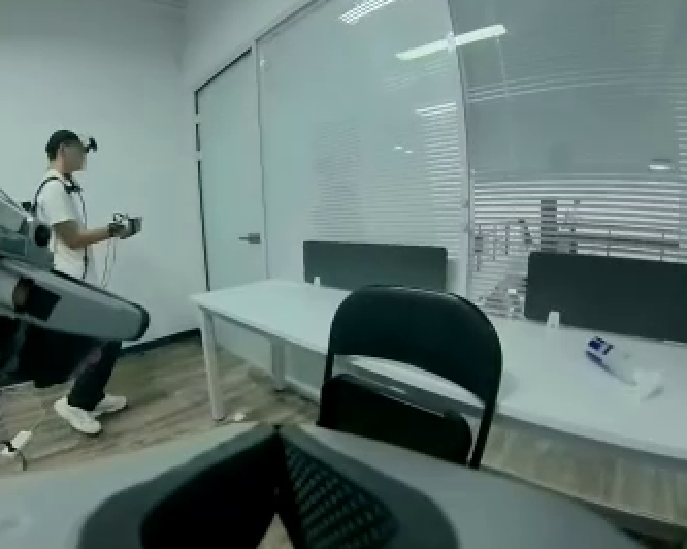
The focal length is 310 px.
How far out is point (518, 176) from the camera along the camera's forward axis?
3.412 ft

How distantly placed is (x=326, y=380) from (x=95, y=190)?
2331 millimetres

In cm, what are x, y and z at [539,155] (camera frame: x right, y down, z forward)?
(68.4, -39.8, 98.2)

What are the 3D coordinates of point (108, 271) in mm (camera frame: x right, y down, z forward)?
(-1837, -26, 2006)

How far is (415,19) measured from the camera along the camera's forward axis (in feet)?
3.726

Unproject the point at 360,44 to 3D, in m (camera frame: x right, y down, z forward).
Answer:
(0.120, -1.107, 1.321)

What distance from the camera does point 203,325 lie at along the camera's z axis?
4.851 ft

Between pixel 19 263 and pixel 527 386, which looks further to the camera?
pixel 527 386

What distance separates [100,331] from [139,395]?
214.2cm

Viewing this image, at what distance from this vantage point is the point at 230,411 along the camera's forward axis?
1687 millimetres

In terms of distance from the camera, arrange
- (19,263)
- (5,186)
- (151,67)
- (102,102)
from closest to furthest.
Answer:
(19,263) < (5,186) < (102,102) < (151,67)

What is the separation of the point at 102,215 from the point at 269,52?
1.741 meters

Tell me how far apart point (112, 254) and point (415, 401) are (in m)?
2.431

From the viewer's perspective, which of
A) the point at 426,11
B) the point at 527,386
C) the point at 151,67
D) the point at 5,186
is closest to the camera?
the point at 527,386

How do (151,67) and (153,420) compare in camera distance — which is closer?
(153,420)

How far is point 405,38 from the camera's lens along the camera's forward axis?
46.56 inches

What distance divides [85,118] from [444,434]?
2.933m

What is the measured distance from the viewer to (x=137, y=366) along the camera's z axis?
2.094m

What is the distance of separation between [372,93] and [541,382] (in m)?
1.302

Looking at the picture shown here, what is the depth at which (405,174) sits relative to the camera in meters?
1.311

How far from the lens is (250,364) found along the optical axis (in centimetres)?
231.6

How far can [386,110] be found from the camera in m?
1.311

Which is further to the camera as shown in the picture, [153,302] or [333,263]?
[153,302]
